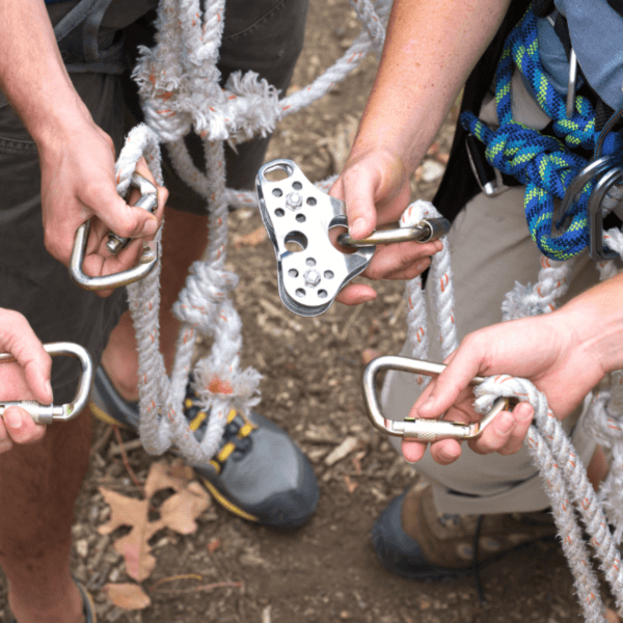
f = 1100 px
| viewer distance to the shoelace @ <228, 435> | 1.250 m |
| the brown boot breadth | 0.103 m |
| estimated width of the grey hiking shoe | 0.105 m |
